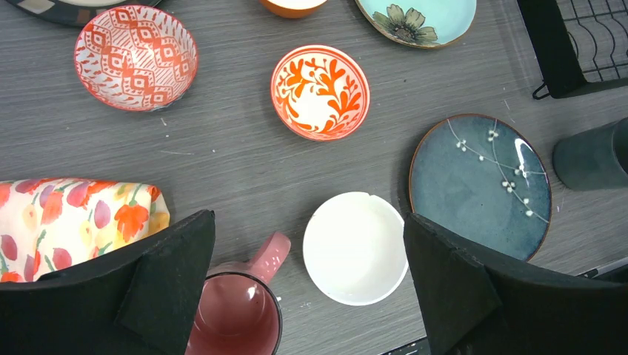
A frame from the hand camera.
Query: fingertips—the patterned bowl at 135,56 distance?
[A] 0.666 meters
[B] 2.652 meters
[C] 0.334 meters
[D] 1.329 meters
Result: C
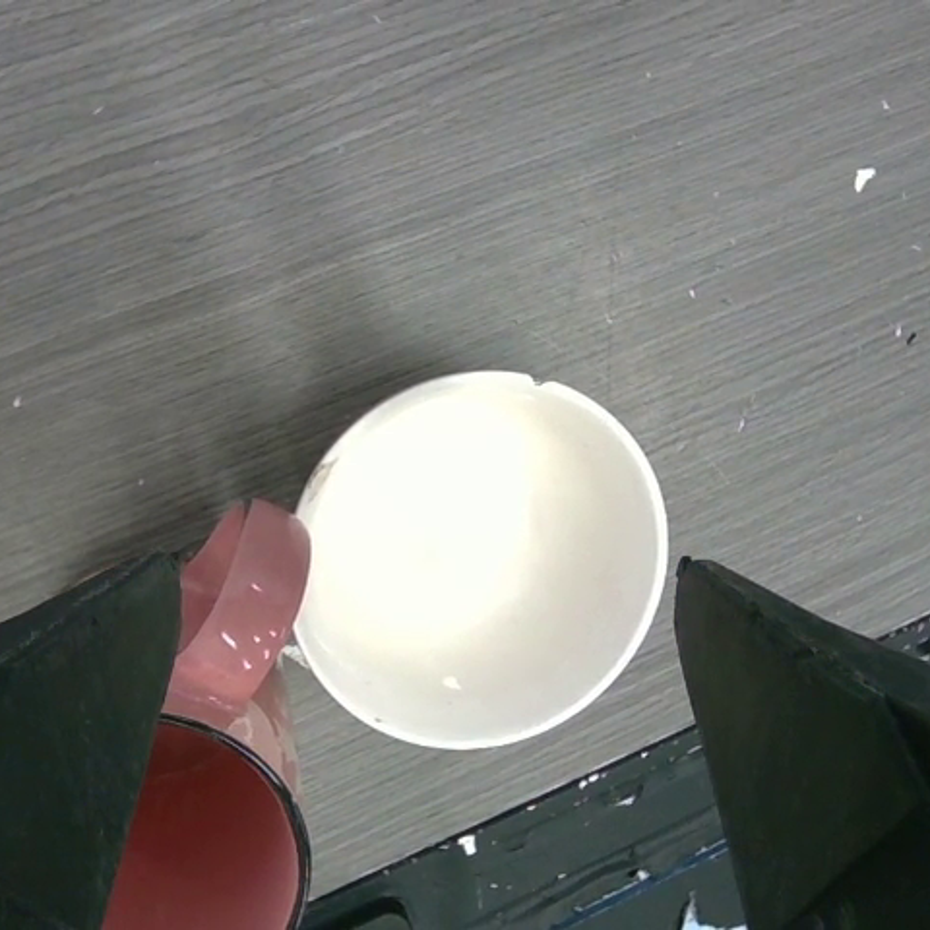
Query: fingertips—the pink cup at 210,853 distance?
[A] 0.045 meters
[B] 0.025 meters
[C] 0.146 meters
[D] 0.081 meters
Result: C
